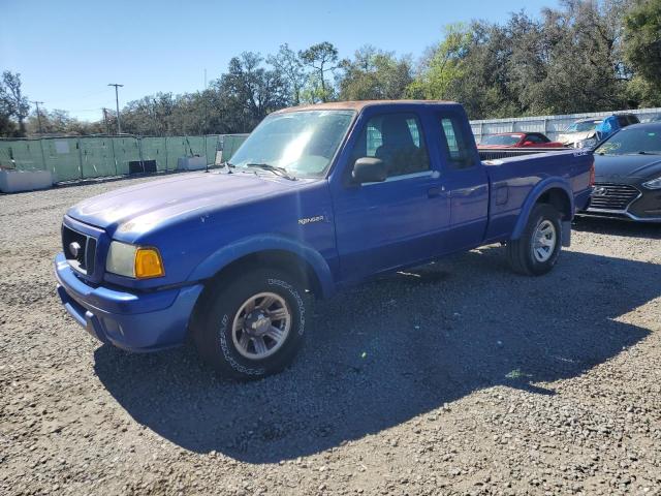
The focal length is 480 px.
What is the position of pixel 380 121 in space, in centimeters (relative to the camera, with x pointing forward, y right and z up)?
(429, 44, 112)

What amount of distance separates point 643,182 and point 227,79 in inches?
2943

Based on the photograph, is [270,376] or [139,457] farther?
[270,376]

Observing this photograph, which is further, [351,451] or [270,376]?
[270,376]

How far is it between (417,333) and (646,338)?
1913 millimetres

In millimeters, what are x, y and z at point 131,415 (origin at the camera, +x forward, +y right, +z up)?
(3223, -1324, -1118)

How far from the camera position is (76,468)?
2723 mm

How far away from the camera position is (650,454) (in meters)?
2.69

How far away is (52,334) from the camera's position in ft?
14.8

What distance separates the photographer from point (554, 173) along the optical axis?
18.9 feet

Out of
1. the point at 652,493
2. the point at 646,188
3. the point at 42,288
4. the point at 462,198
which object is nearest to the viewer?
the point at 652,493

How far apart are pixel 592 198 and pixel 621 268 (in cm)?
222

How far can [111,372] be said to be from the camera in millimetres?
3779

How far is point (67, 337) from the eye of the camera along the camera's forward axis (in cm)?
444

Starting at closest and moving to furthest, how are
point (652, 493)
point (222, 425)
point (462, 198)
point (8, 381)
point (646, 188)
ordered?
point (652, 493), point (222, 425), point (8, 381), point (462, 198), point (646, 188)

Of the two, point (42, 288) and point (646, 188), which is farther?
point (646, 188)

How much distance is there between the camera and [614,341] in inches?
160

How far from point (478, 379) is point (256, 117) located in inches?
3012

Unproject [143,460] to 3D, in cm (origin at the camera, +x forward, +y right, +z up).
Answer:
(278, -108, -122)

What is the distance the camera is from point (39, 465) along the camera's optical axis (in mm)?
2756

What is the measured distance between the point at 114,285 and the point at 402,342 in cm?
233

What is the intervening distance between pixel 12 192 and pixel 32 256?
15008mm

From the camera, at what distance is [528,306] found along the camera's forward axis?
4.89m
